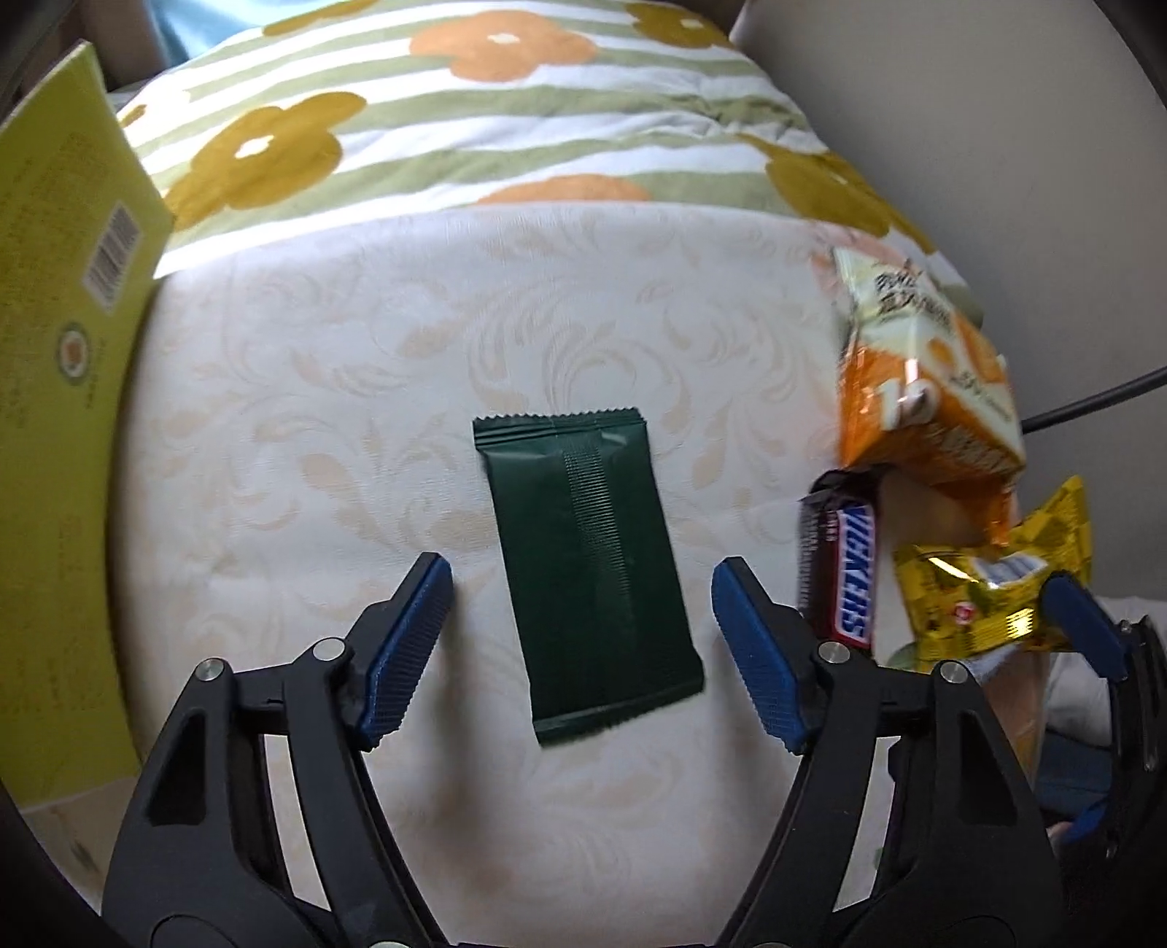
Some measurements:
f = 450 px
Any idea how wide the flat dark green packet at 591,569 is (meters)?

Approx. 0.053 meters.

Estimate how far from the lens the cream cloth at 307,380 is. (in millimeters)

Approx. 136 millimeters.

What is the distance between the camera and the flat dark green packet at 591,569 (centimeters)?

Approx. 13.6 centimeters.

